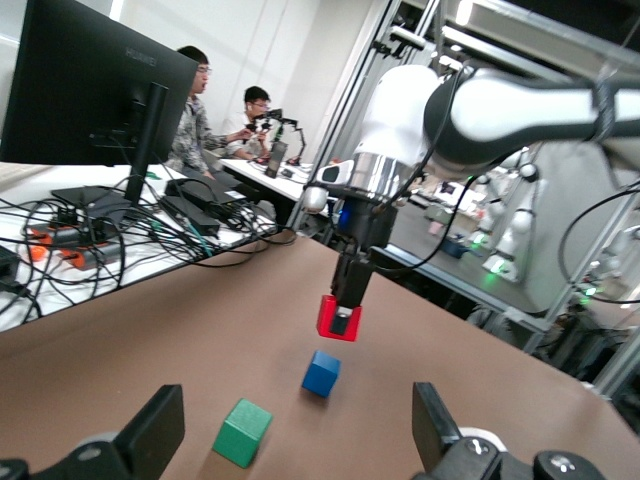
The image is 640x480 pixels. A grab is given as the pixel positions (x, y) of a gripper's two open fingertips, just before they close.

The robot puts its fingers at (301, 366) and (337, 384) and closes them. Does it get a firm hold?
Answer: Yes

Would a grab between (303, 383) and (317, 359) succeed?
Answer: Yes

